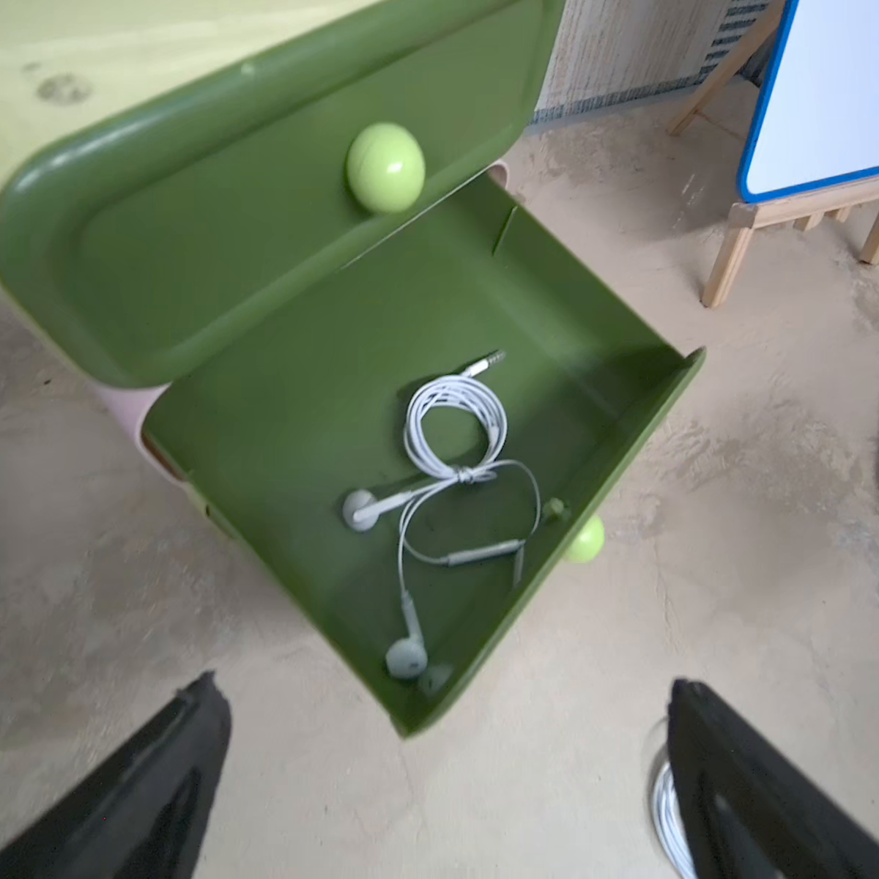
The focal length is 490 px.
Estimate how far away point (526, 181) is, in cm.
44.6
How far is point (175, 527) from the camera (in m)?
0.28
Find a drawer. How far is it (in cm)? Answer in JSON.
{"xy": [165, 227], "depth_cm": 11.2}
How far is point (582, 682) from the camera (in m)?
0.27
